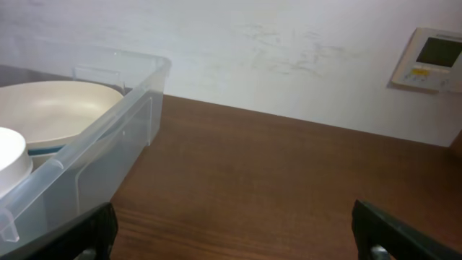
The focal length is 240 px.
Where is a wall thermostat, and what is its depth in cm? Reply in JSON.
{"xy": [429, 68], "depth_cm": 54.1}
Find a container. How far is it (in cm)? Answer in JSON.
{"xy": [74, 183], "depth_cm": 20.1}
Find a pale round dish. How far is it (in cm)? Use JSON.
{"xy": [15, 159], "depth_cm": 16.0}
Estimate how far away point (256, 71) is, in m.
0.587
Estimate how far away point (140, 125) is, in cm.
34.7
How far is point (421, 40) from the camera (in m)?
0.517
